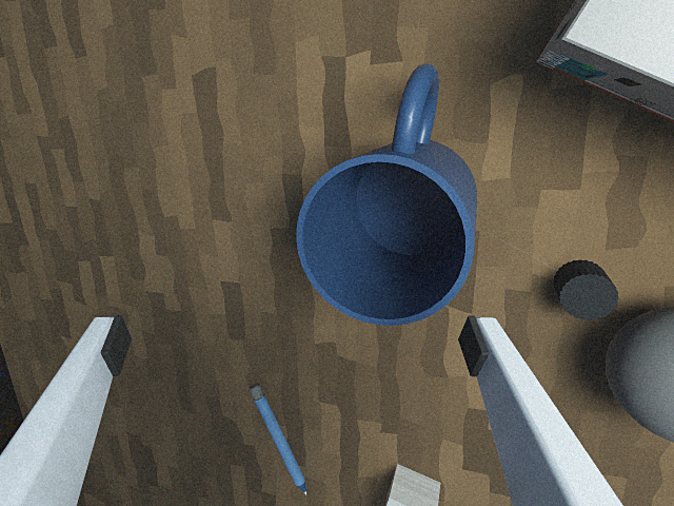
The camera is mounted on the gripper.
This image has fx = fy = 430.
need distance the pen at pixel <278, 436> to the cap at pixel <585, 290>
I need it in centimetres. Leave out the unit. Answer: 25.2
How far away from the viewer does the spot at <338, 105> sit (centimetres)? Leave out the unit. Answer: 27.0
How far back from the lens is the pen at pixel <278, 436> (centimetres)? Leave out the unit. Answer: 35.7
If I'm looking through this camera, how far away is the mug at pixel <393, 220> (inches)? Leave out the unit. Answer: 10.9
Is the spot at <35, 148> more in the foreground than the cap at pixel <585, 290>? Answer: no
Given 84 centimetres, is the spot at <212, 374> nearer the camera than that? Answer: yes
